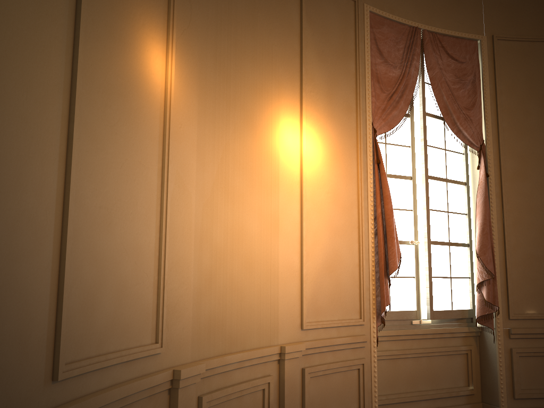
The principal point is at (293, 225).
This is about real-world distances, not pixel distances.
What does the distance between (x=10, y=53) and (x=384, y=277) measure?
313cm

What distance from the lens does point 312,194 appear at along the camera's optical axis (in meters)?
3.54

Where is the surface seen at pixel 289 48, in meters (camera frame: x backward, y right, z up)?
(-3.48, -0.03, 1.31)

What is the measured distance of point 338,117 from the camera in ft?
12.6

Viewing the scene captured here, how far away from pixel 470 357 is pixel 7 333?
418 cm

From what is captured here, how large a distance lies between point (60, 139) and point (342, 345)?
8.57ft

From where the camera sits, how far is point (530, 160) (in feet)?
15.2

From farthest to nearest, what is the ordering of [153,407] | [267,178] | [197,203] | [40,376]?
1. [267,178]
2. [197,203]
3. [153,407]
4. [40,376]

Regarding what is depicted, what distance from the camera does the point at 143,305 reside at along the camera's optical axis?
6.78ft

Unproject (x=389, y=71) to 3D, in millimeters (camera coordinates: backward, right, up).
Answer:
(-4216, 853, 1376)

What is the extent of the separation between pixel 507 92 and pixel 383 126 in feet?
4.95

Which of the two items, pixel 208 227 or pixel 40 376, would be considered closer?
pixel 40 376

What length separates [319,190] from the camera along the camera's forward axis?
3.60 meters

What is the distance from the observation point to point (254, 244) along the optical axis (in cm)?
300

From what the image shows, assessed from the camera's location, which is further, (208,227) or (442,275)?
(442,275)

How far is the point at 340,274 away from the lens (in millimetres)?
3679

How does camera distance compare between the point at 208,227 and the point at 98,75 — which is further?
the point at 208,227

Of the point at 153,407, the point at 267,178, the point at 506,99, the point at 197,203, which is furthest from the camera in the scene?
the point at 506,99

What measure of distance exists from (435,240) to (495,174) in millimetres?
903

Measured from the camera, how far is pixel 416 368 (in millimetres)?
4277

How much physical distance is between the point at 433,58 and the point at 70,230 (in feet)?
13.0

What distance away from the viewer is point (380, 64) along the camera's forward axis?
4.20 metres

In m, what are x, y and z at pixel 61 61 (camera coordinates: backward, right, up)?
(-1.57, -0.78, 0.55)
